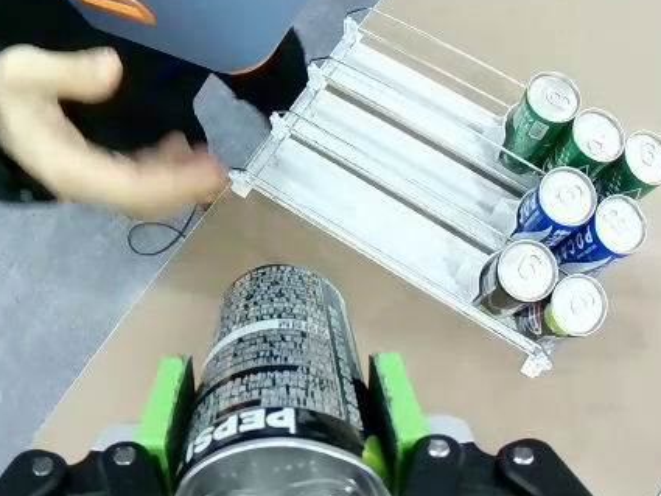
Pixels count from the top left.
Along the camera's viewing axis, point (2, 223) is 62 in out.
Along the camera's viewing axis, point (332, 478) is 4 in out.
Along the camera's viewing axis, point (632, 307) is 22 in out.
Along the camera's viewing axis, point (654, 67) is 24 in out.
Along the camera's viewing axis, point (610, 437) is 21 in out.
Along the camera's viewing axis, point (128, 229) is 61 in out.
